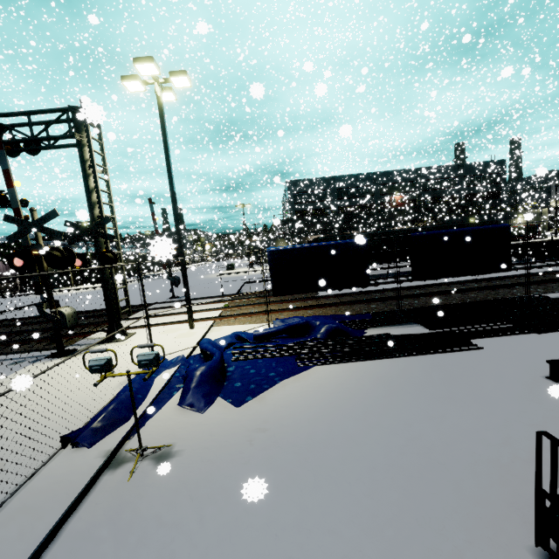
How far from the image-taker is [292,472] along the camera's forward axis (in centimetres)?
395

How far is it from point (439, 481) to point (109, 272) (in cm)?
1151

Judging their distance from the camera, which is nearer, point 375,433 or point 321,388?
point 375,433

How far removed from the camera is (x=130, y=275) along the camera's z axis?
67625mm

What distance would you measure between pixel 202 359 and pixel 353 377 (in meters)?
4.35

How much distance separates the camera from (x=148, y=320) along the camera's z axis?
27.5ft

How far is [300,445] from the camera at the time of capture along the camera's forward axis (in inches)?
175

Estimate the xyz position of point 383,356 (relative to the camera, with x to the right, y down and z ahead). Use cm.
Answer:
(274, 203, 734)

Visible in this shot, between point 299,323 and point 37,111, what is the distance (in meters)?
12.0

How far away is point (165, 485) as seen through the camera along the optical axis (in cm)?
396

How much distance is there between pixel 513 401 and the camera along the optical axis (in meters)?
5.05

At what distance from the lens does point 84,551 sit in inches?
124

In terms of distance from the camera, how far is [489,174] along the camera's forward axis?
172 ft

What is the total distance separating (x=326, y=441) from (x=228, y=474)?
1.57 m

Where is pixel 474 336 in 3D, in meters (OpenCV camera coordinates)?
(5.73, 1.68, 8.21)

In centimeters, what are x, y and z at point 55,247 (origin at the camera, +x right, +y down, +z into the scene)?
(-752, -107, 938)

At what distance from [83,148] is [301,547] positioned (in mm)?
13114

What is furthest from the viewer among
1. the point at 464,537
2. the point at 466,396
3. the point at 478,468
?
the point at 466,396

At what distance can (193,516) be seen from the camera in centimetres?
344

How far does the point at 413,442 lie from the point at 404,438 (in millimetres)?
129

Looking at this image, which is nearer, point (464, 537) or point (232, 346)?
point (464, 537)

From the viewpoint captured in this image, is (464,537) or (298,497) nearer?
(464,537)

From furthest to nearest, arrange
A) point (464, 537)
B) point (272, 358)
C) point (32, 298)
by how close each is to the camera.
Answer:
1. point (32, 298)
2. point (272, 358)
3. point (464, 537)
